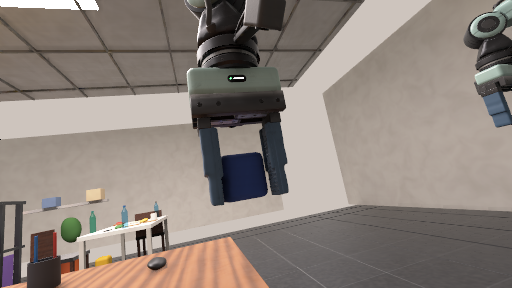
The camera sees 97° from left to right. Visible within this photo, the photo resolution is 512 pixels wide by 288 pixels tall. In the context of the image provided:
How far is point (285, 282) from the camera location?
2.246 meters

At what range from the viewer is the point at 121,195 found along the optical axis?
7.361 meters

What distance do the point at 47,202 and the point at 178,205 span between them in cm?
377.3

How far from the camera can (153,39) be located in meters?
3.800

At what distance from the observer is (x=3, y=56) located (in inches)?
142.25

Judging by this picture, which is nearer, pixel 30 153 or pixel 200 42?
pixel 200 42

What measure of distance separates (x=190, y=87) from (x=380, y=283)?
2379 mm

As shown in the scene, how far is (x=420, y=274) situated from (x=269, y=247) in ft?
6.981

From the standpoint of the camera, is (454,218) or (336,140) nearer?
(454,218)

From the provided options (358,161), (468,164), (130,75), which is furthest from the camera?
(358,161)

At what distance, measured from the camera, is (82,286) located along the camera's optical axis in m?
0.730

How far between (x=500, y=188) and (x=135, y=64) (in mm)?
6500

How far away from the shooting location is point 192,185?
7.943 meters

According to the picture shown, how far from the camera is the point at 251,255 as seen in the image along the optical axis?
3.354 metres

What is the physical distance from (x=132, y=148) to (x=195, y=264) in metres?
8.082

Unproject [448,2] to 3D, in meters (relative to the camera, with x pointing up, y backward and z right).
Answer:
(2.382, -3.806, 3.241)

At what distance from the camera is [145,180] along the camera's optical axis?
7628 millimetres

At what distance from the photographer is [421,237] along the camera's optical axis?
2.877 metres

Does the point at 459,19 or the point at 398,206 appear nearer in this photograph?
the point at 459,19

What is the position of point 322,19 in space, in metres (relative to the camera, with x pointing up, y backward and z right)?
(2.211, -4.013, 1.181)

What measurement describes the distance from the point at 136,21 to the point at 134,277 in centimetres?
374.7

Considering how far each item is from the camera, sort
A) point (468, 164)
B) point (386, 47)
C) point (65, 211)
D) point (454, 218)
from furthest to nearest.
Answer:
point (65, 211), point (386, 47), point (468, 164), point (454, 218)

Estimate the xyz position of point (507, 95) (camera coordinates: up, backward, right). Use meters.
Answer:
(0.693, -3.232, 3.596)
